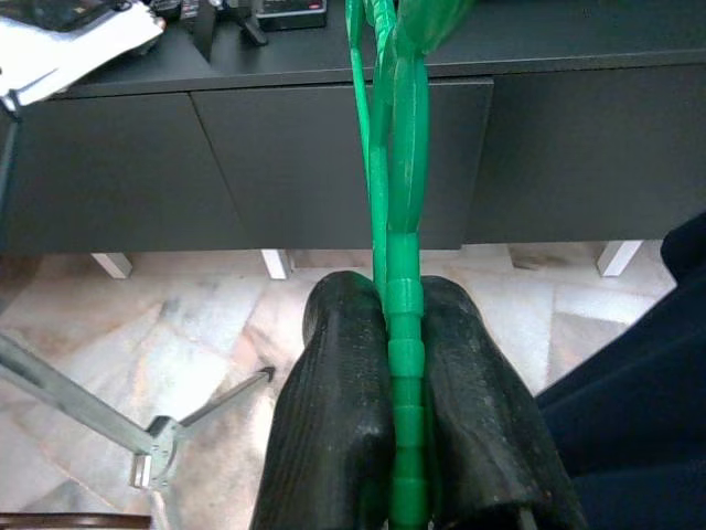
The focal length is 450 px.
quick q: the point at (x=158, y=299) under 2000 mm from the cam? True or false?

true

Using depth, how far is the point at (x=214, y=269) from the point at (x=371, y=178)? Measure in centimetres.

The 3D distance between the point at (x=214, y=269) and the point at (x=371, y=178) comes to 100.7 cm.

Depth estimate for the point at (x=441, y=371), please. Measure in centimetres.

In this image, the depth of the point at (x=441, y=371) is roughly 6.3 cm.

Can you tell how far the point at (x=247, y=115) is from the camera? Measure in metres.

The z-distance from the camera to the point at (x=247, y=115) is 0.574 m.

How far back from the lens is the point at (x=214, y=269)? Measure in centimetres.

From the viewpoint of this photo, the point at (x=214, y=269) is 105.1 cm away.

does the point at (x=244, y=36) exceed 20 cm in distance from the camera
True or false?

true

